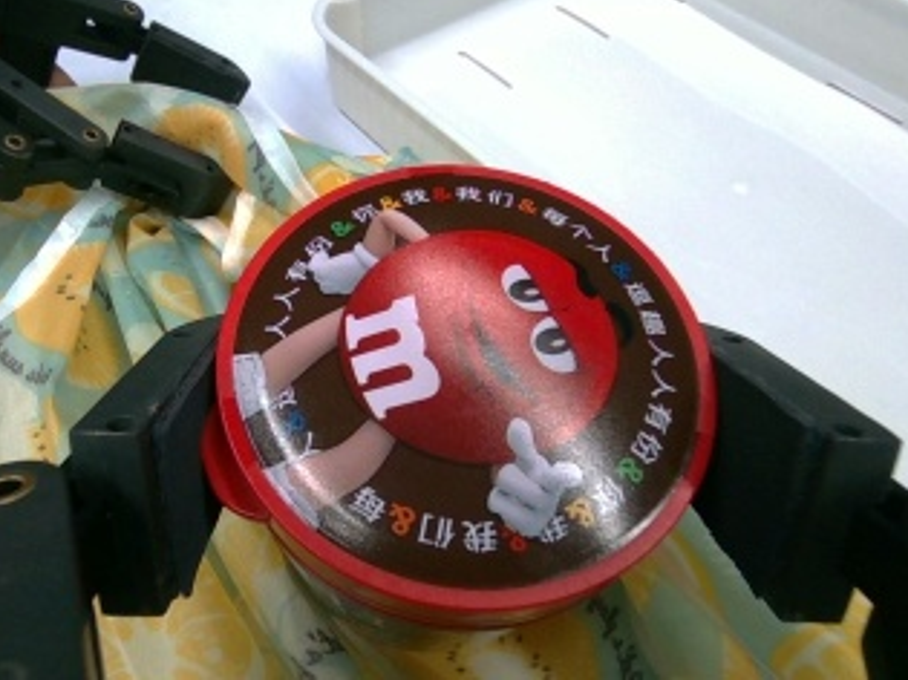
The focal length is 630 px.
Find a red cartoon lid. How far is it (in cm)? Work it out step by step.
Pixel: (465, 378)
Opposite edges: (220, 372), (713, 420)
Span in the image = sqrt((713 - 220)**2 + (420 - 372)**2) = 495 px
Actual span ~ 6.7 cm
Distance from the camera = focal length * actual span / span in the image = 630 * 6.7 / 495 = 8.5 cm
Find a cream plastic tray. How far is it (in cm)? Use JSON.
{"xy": [820, 226], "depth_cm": 23.0}
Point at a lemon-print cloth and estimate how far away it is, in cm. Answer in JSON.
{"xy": [18, 298], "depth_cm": 16.1}
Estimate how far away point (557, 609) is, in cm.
7.7
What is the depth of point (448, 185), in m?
0.103
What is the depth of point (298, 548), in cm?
7.7
